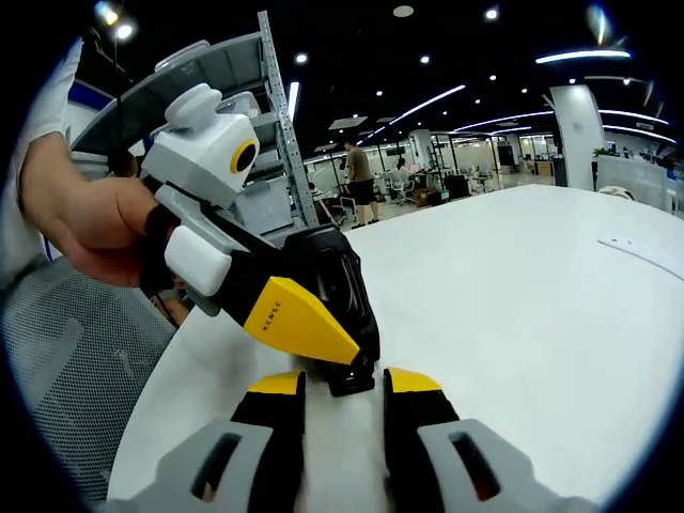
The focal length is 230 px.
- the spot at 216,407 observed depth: 5 in
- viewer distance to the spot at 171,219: 3 in
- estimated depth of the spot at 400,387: 3 in
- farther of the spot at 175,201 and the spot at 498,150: the spot at 498,150
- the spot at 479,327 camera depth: 5 in
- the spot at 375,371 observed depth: 5 in
